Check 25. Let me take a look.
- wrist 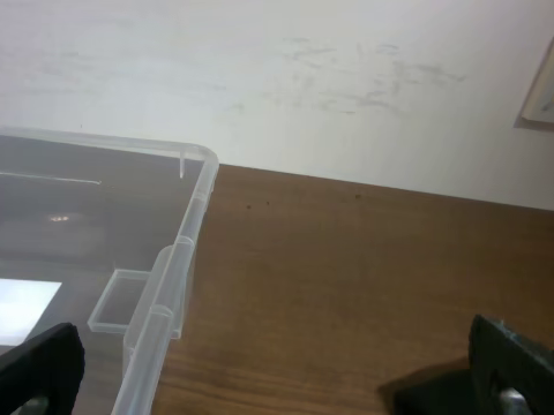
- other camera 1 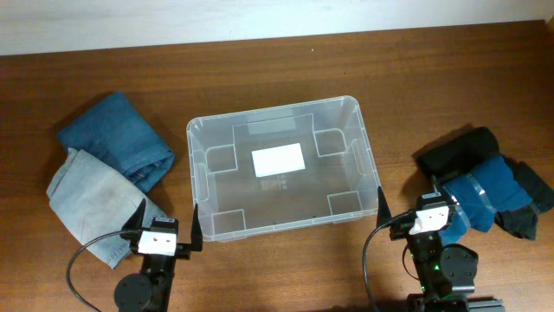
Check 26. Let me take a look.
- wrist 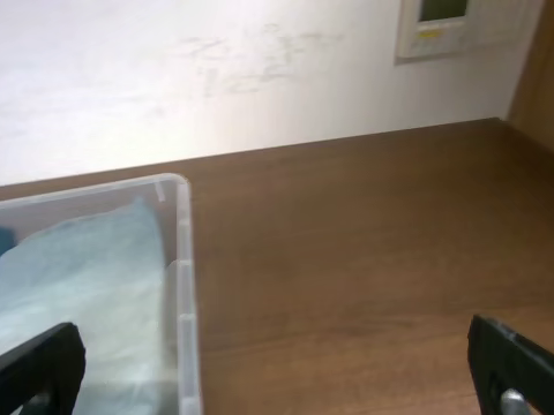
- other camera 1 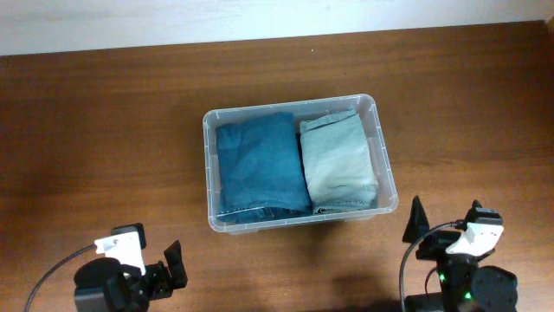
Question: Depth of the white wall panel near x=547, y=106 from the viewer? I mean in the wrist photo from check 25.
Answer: around 55cm

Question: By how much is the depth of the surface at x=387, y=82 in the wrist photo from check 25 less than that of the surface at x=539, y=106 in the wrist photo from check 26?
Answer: 13cm

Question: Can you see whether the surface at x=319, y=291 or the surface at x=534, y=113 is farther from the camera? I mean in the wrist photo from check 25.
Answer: the surface at x=534, y=113

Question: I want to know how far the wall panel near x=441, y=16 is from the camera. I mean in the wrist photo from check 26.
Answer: around 62cm

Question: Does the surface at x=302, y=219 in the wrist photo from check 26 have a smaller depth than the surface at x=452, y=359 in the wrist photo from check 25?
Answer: no

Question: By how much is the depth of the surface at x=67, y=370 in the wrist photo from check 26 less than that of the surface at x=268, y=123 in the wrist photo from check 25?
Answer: 51cm

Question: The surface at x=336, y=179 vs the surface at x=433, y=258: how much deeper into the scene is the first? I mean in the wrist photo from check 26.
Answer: around 15cm

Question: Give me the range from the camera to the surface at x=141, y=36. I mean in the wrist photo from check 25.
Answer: around 54cm

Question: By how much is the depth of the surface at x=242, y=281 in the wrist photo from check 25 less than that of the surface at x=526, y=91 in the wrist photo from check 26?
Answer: 33cm

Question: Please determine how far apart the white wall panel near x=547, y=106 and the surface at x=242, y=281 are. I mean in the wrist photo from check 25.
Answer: around 51cm

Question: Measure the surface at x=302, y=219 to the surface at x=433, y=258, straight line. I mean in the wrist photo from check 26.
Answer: around 18cm

